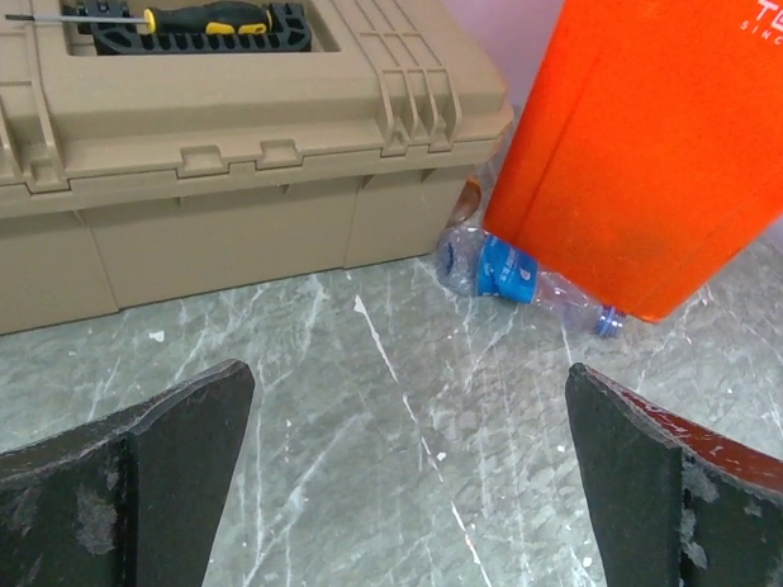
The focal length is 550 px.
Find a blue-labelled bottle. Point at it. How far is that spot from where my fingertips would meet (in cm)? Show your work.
Where the fingertips would meet: pixel (406, 372), depth ≈ 14.9 cm
Blue-labelled bottle: pixel (484, 269), depth ≈ 54.1 cm
Ahead = object depth − fingertip depth = 54.1 − 14.9 = 39.2 cm
Right of the fingertips ≈ 6.1 cm
Down from the fingertips ≈ -5.5 cm
Total distance = √(ahead² + right² + down²) = √(39.2² + 6.1² + (-5.5)²) = 40.1 cm
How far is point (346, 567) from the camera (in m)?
0.391
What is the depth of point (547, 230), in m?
0.564
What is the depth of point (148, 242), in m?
0.405
